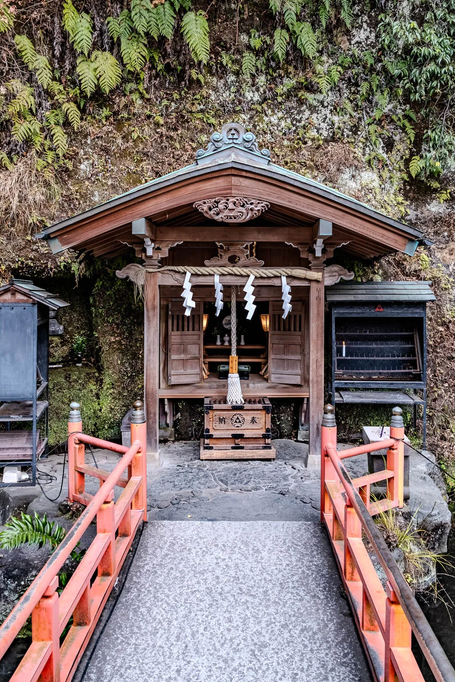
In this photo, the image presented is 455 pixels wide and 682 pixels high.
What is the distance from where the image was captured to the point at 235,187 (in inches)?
236

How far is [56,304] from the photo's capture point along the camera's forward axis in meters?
6.99

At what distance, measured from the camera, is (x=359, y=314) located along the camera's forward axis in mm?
7960

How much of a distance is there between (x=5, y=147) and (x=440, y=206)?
8.70 m

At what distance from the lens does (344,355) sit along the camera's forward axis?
832cm

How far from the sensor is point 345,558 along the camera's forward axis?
4350 mm

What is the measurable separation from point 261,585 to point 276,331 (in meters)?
4.58

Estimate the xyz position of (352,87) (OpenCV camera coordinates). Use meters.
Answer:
(2.64, -5.34, 9.49)

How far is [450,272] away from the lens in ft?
30.9

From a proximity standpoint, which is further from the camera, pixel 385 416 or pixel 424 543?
pixel 385 416

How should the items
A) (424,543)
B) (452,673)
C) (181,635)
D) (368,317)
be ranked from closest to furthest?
(452,673) < (181,635) < (424,543) < (368,317)

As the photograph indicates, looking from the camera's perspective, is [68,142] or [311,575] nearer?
[311,575]

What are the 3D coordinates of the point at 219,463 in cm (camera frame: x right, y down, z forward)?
(-12, 184, 737)

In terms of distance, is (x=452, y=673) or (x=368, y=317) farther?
(x=368, y=317)

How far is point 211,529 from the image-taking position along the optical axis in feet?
17.2

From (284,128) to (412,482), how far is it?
708cm

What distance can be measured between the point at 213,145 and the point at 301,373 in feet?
13.3

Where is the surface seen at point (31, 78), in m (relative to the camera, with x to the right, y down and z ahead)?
(-3.86, -5.18, 8.99)

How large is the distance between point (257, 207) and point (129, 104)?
4839 millimetres

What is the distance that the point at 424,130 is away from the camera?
943 centimetres

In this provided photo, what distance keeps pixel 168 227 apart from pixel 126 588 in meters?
4.57

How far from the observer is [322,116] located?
949 cm

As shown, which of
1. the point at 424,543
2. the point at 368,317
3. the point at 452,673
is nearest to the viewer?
the point at 452,673
